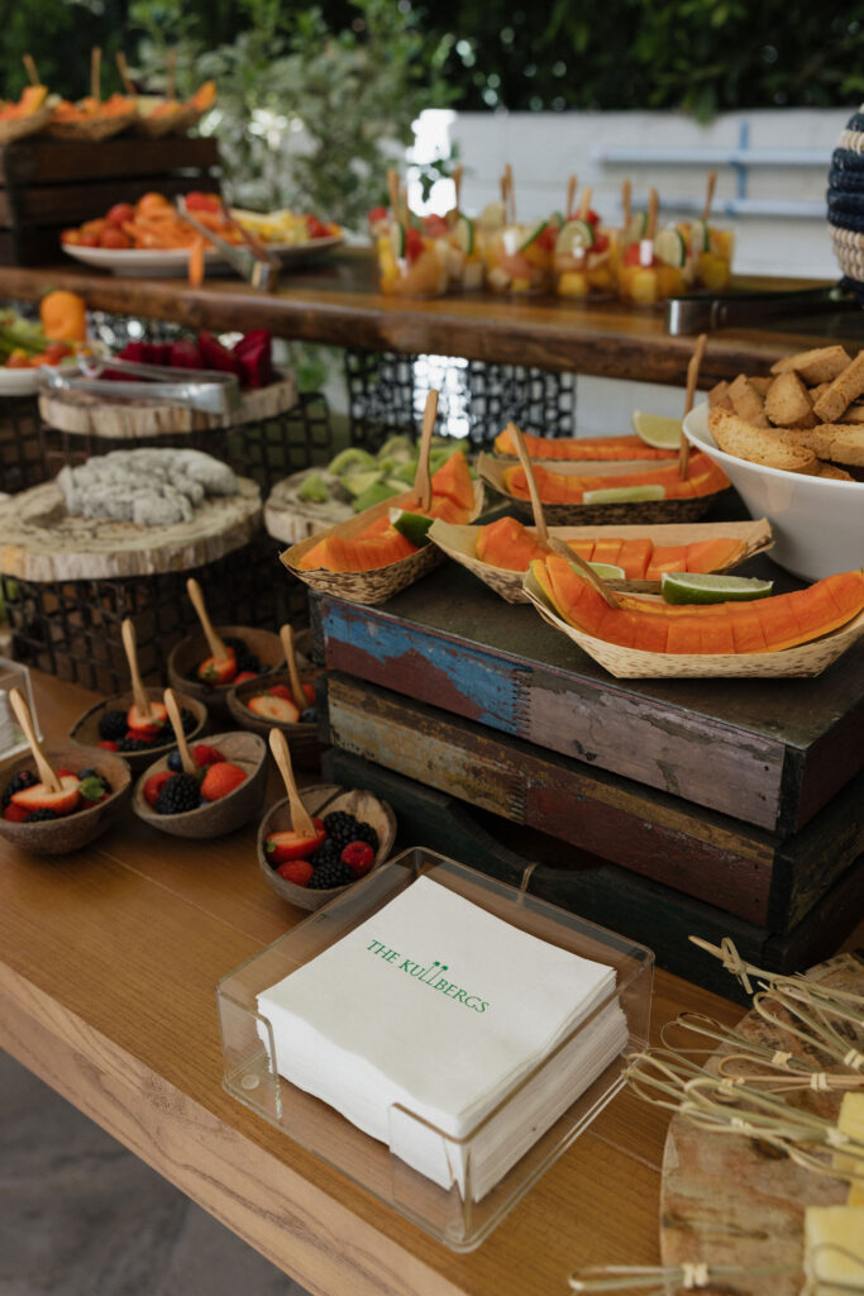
Behind the acrylic napkin holder @ (376, 1154), at a greater camera distance, sits the woven paper boat tray @ (659, 535), by 0.182 metres.
Behind the stacked napkin @ (444, 1033), at a greater camera distance, sits the white plate @ (181, 258), by 0.866 metres.
Behind the tree slice platter @ (158, 417), at a greater camera distance, sits pixel (127, 263), by 0.267 metres.
Behind pixel (171, 1004), at a greater camera distance, sits pixel (110, 238), by 0.785 metres.
The camera sees pixel (650, 677) at a depth of 0.947 metres.
The straight-line distance between the white plate @ (181, 258) and the woven paper boat tray @ (659, 535) is 0.867 metres.
